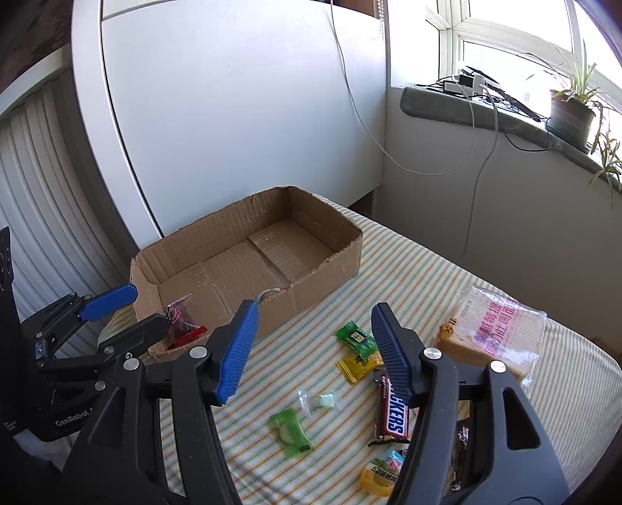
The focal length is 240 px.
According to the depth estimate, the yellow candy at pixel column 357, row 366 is 20.2 centimeters from the camera.
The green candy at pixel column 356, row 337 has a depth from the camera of 22.3 centimeters.
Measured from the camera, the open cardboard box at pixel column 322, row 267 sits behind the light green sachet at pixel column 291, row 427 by 6.5 centimeters.
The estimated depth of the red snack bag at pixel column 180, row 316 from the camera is 21.3 centimeters.
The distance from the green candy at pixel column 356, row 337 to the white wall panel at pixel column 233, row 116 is 33.4 centimeters.
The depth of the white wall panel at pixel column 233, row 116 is 30.1 centimeters.
